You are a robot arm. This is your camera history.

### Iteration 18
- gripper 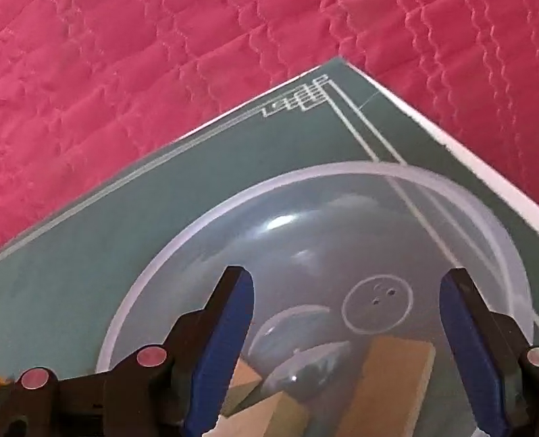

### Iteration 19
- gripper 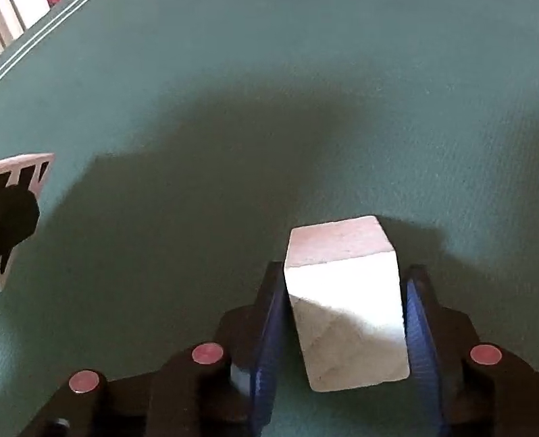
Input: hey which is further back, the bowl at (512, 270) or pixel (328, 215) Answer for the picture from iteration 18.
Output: Pixel (328, 215) is further.

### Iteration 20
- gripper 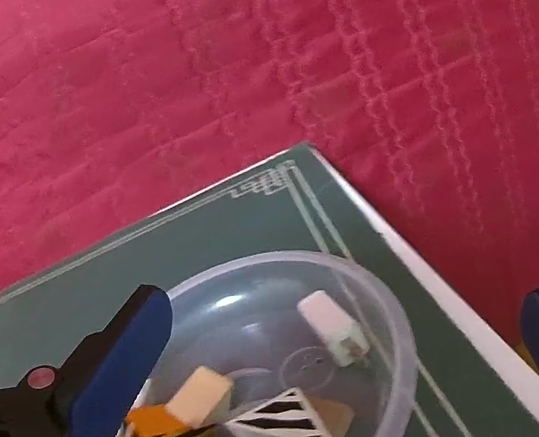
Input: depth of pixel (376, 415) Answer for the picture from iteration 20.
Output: 20.3 centimetres, roughly.

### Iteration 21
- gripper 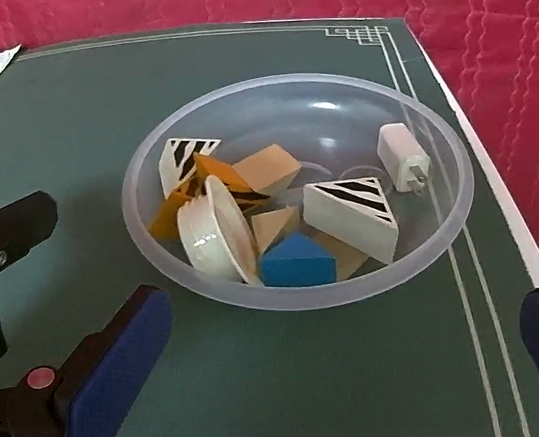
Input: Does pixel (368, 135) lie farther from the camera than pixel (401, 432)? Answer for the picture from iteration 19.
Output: Yep
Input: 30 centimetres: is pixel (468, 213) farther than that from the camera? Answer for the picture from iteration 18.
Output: Nope
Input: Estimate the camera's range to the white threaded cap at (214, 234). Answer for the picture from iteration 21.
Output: About 19.8 centimetres from the camera.
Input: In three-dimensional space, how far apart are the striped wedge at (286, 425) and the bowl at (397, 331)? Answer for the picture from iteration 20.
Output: Just about 7.7 centimetres.
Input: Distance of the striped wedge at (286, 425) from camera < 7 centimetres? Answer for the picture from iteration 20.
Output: Nope
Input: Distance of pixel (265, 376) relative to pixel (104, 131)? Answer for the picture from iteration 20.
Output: Somewhere around 41.9 centimetres.
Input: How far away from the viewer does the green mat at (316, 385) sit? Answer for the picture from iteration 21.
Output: Around 19.2 centimetres.
